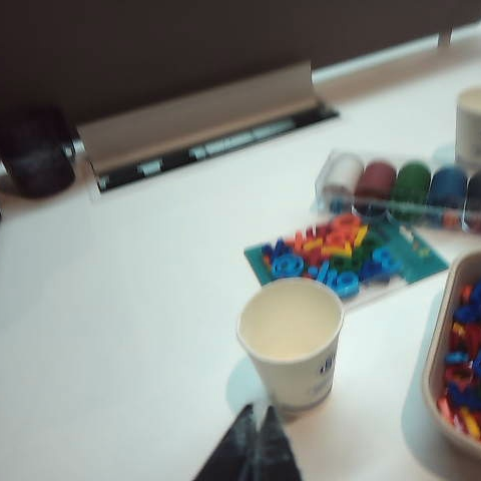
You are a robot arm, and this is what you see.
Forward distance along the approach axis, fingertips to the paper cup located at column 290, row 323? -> Roughly 0.220 meters.
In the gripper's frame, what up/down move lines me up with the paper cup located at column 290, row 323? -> Down 0.153 meters.
